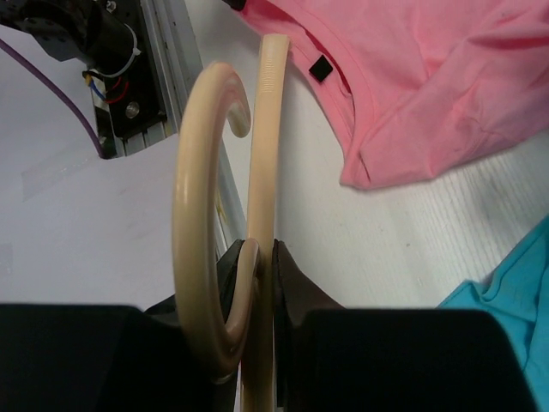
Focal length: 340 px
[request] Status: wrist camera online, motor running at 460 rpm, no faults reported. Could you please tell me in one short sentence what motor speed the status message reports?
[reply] The motor is running at 460 rpm.
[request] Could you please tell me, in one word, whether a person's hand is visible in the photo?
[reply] No
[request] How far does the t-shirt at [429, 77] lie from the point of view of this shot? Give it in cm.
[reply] 26.2
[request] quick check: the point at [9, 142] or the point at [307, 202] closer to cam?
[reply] point at [307, 202]
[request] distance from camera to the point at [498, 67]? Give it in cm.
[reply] 25.0
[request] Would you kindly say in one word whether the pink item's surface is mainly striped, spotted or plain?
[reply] Plain
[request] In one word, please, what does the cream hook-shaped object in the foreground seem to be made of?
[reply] Plastic
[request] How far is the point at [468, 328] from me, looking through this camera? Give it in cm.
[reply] 3.3
